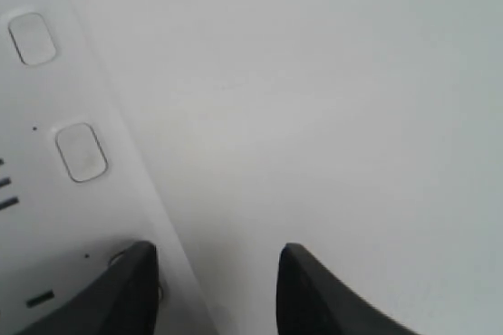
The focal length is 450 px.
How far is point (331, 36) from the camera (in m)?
0.177
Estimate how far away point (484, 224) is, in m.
0.163
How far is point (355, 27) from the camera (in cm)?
17.9
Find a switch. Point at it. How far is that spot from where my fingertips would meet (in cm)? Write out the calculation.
Where the fingertips would meet: pixel (217, 299), depth ≈ 12.0 cm
Switch: pixel (28, 30), depth ≈ 14.2 cm
Ahead = object depth - fingertip depth = 14.2 - 12.0 = 2.2 cm
Right of the fingertips ≈ -5.9 cm
Down from the fingertips ≈ -7.9 cm
Distance = sqrt(ahead^2 + right^2 + down^2) = sqrt(2.2^2 + (-5.9)^2 + (-7.9)^2) = 10.1 cm
